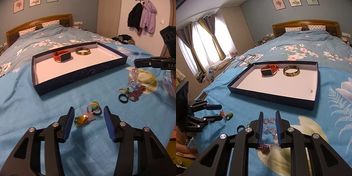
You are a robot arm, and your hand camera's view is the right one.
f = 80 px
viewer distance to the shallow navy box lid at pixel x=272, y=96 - 190 millimetres.
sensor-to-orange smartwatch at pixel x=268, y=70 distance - 300 millimetres.
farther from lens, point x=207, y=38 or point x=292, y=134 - Point x=207, y=38.
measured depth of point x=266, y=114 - 186 millimetres.
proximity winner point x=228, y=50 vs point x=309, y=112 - Point x=309, y=112.
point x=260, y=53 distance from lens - 1025 millimetres.
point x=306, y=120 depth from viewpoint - 139 millimetres.
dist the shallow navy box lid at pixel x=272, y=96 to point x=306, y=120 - 93 millimetres.
